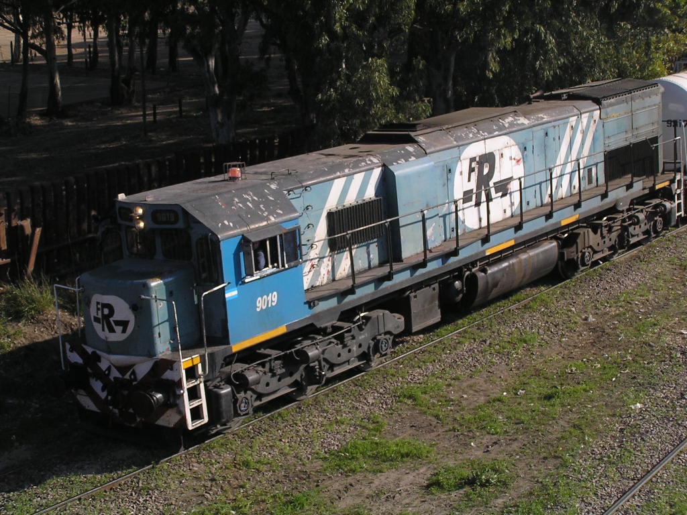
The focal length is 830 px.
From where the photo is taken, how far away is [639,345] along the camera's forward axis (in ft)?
43.4

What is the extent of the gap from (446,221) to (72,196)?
7.76m

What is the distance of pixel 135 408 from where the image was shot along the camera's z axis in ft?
33.4

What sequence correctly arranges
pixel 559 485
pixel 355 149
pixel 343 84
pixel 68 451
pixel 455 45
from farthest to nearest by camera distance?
pixel 455 45
pixel 343 84
pixel 355 149
pixel 68 451
pixel 559 485

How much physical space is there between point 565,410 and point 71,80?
136ft

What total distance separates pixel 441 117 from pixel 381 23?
545cm

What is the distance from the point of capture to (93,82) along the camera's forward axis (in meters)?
45.1

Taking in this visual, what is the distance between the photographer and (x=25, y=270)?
15531 mm

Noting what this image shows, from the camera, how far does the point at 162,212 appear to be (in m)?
10.4

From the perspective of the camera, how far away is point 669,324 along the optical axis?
13945mm

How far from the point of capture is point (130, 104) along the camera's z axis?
38500mm

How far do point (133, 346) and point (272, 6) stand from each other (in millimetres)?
11067

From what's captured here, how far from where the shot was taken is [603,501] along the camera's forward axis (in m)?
8.74

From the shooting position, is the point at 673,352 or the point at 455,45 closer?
the point at 673,352

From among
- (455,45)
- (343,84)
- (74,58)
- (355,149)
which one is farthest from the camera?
(74,58)

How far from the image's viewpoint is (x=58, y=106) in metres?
35.1

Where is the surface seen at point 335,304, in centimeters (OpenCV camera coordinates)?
(-12, 68, 1207)

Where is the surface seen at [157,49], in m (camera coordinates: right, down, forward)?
(-14.27, -16.03, 63.53)

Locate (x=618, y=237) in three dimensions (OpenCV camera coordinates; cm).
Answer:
(603, -43, 1808)

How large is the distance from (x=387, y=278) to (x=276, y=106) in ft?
89.4

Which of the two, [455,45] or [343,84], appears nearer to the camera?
[343,84]

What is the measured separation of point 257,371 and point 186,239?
2025mm

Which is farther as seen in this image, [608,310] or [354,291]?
[608,310]
